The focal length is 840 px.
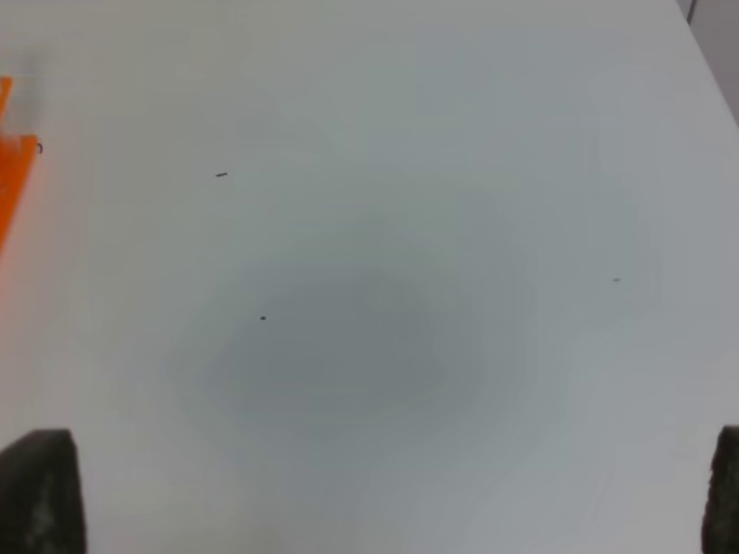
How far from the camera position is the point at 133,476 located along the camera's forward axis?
366 millimetres

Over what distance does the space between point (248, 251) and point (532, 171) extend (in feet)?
0.56

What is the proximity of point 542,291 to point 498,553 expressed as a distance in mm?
142

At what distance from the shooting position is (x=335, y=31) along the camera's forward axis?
585 millimetres

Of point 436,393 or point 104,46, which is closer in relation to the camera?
point 436,393

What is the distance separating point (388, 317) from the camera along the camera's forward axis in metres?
0.42

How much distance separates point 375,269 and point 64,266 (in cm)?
16.4

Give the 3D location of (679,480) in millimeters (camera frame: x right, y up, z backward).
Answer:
(131, -86, -360)

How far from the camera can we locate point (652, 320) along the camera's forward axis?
417 mm

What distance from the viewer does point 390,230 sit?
46.0cm

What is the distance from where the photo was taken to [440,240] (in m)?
0.46

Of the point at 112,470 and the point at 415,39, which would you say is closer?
the point at 112,470

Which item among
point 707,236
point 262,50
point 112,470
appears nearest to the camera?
point 112,470

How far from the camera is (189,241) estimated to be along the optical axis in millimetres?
456

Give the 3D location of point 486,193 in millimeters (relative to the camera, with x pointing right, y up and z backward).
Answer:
(66, 48, -478)

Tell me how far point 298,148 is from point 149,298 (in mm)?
135

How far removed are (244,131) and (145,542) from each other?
26.1 cm

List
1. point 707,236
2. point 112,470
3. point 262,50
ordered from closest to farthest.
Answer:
point 112,470 < point 707,236 < point 262,50

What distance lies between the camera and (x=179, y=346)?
411 mm

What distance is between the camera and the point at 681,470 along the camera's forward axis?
36.3cm

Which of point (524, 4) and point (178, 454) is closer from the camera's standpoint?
point (178, 454)

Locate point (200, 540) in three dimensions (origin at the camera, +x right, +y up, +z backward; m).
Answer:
(-0.069, -0.108, -0.346)

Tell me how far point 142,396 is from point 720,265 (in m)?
0.30
